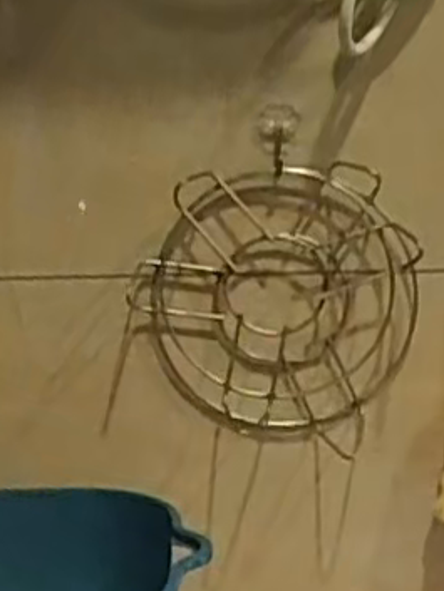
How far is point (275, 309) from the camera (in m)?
0.581
